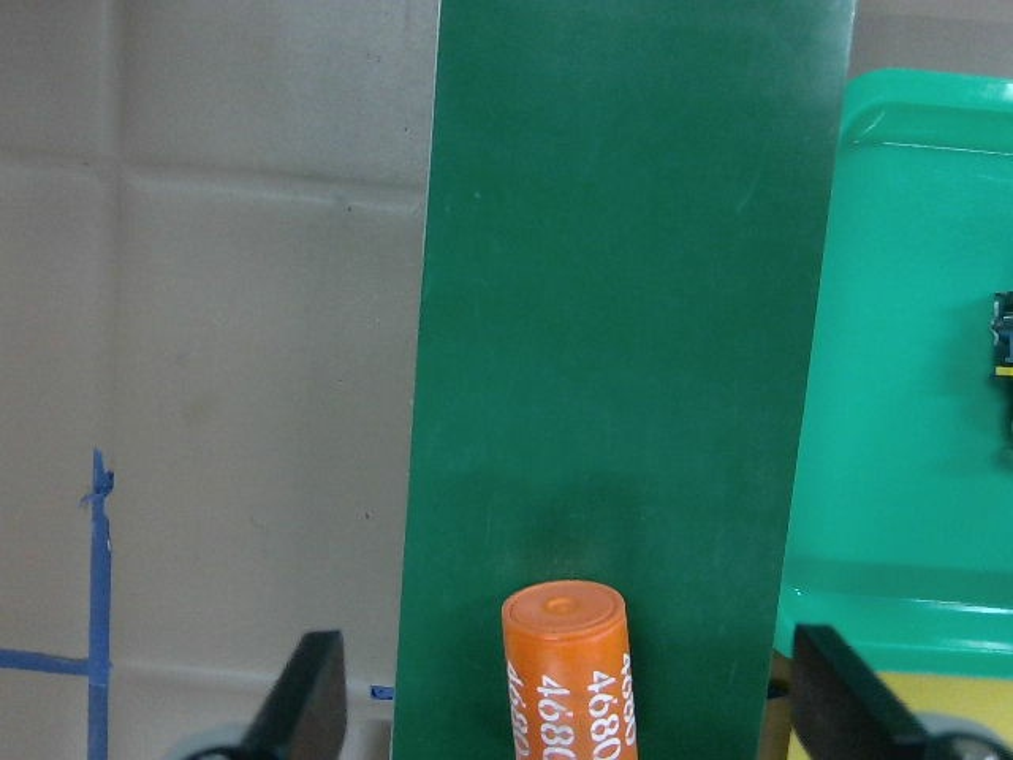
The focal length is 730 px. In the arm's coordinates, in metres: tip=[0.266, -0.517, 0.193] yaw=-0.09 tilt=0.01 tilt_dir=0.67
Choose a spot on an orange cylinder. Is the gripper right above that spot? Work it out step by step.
Orange cylinder: pixel (564, 626)
Where the gripper would land: (539, 506)
Error right in the picture ≈ 0.006 m
Error up in the picture ≈ -0.031 m
Picture right, in the arm's axes = (cos(yaw), sin(yaw)) = (cos(-0.09), sin(-0.09)) = (0.996, -0.090)
Picture up, in the arm's axes = (-sin(yaw), cos(yaw)) = (0.090, 0.996)
Move = error right × picture right + error up × picture up = 0.006 × (0.996, -0.090) + (-0.031) × (0.090, 0.996) = (0.003, -0.031) m
Target = tip + move = (0.266, -0.517) + (0.003, -0.031) = (0.269, -0.548) m
Length of the move = √(0.003² + (-0.031)²) = 0.031 m
Lined up (within 0.02 m)? 0.031 ≥ 0.02, so no
